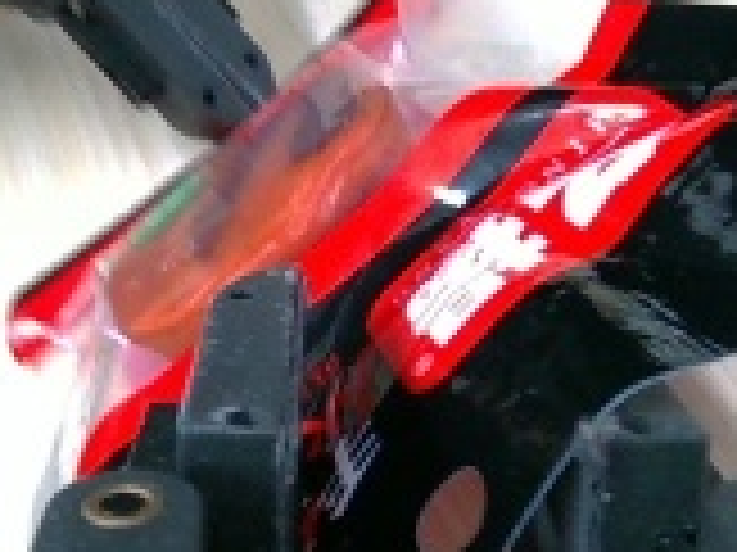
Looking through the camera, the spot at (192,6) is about 7.3 inches away.
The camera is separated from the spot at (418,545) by 3.2 inches.
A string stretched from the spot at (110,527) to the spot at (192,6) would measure 5.5 inches.
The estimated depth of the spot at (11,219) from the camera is 9.0 inches.
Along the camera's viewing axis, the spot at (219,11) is 7.4 inches out.
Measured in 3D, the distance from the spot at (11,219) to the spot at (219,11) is 3.1 inches.
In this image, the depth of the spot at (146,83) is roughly 7.5 inches.
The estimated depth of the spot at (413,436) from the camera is 3.4 inches.
